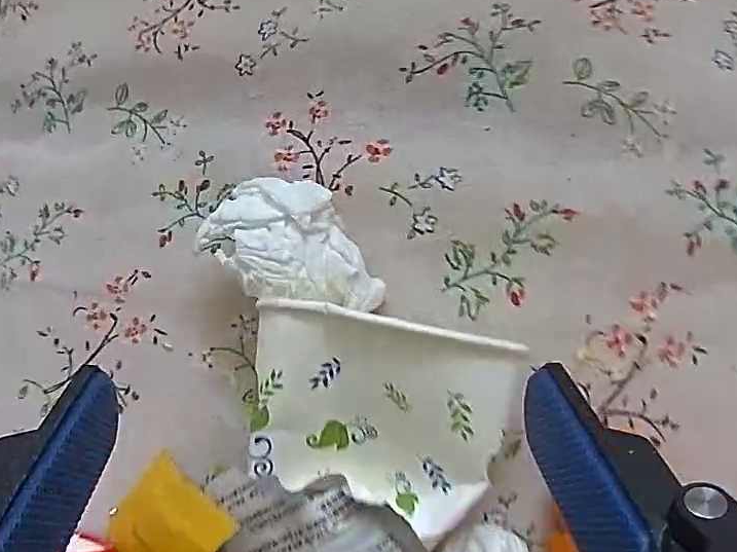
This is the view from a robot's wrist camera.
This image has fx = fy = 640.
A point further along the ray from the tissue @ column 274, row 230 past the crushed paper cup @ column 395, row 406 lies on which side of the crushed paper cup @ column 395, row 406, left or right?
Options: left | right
right
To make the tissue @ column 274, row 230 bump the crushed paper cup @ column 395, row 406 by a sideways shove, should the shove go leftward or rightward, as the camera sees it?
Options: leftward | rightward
rightward
